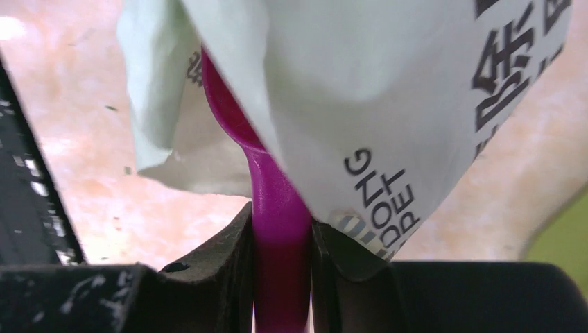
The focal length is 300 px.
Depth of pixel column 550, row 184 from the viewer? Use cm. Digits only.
21.7
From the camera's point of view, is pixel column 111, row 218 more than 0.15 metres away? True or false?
true
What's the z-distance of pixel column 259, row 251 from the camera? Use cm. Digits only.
11.5
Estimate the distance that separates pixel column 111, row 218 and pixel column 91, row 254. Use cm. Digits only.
3.8
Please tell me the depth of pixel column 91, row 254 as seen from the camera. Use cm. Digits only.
23.8
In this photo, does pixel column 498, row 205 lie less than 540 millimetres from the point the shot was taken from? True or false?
true
